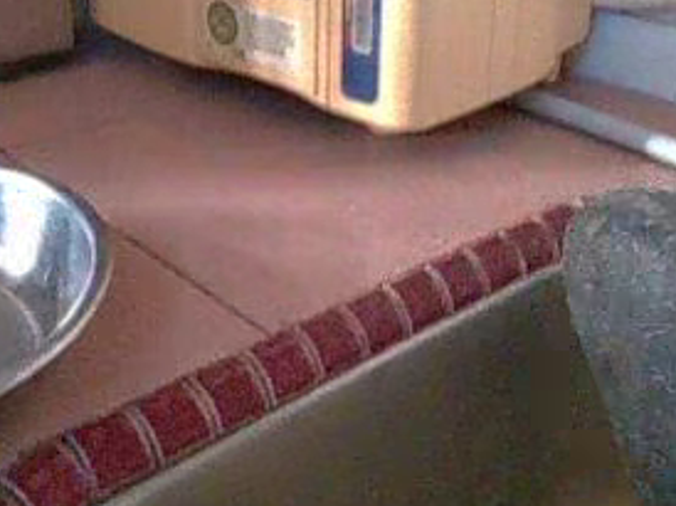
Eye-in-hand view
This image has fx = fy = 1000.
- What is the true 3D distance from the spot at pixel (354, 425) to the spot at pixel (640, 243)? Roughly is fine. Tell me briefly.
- Roughly 9 inches in a straight line.
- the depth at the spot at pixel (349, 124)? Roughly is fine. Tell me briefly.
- Around 17 inches.
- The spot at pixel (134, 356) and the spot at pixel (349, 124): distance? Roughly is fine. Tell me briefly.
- Roughly 7 inches.
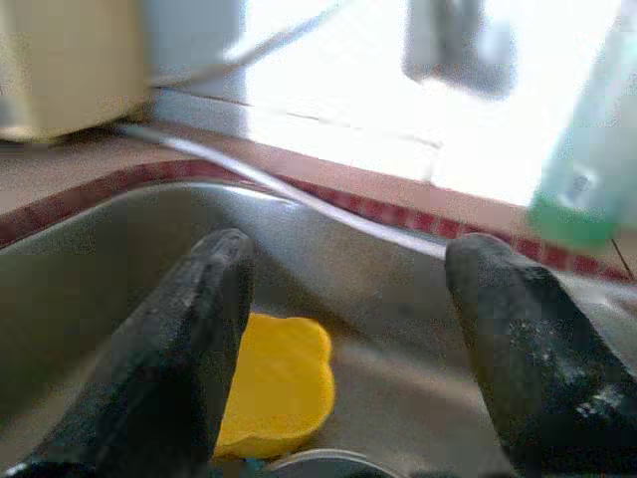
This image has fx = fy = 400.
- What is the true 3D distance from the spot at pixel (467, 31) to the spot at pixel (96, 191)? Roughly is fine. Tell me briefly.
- Roughly 12 inches in a straight line.
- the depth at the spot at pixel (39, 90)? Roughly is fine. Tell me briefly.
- Around 12 inches.
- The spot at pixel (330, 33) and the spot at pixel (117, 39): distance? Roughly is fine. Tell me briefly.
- Roughly 8 inches.
